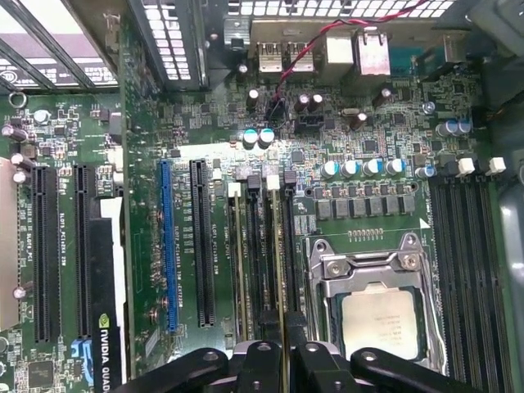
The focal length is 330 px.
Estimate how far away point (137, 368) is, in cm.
10.8
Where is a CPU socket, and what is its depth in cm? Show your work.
Position in the image: (377, 310)
Edges: (308, 310), (433, 302)
Span in the image = sqrt((433 - 308)^2 + (310 - 302)^2) = 125 px
Real span: about 7.5 cm
Distance = focal length * real span / span in the image = 330 * 7.5 / 125 = 19.8 cm
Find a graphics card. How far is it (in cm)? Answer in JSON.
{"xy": [101, 327], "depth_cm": 10.8}
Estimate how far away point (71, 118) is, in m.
0.179
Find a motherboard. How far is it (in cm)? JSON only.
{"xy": [386, 130], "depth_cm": 20.0}
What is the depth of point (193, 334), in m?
0.176
